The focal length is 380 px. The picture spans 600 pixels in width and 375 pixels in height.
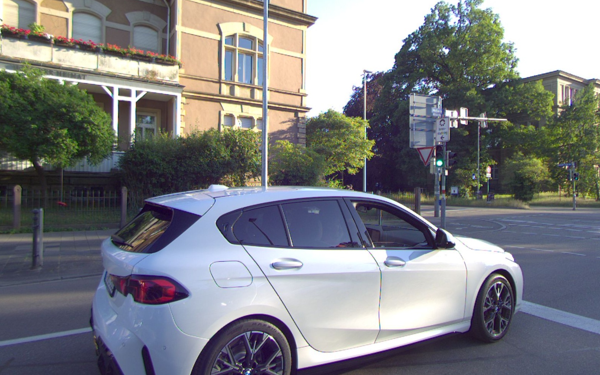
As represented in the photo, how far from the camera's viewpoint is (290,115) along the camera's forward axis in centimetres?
2112

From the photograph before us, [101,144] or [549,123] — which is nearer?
[101,144]

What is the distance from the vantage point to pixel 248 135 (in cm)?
1690

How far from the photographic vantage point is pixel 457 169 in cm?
4332

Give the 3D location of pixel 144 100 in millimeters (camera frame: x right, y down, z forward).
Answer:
(-7649, -4104, 18208)

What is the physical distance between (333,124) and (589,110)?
35.5 meters

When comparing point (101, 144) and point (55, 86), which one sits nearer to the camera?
point (101, 144)

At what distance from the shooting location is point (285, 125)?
21.0 m

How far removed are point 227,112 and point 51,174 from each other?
8313 millimetres

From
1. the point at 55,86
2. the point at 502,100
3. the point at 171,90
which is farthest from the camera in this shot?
the point at 502,100

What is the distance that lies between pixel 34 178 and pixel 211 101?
8205mm

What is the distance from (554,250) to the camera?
9.04 m

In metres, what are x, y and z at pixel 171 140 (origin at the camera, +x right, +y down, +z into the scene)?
(-5.06, -1.76, 14.61)

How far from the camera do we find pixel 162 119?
1862 centimetres

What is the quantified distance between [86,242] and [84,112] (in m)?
4.44

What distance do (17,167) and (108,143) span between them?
360 cm

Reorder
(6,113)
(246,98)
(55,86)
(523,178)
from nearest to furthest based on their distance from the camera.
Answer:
(6,113), (55,86), (246,98), (523,178)

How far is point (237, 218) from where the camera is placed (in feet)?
8.59

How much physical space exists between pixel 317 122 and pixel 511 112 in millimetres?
44460

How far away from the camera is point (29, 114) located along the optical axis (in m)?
10.9

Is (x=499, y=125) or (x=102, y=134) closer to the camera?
(x=102, y=134)

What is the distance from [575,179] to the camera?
37.0 metres

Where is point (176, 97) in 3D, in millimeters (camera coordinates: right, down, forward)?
(-5702, -4014, 17121)
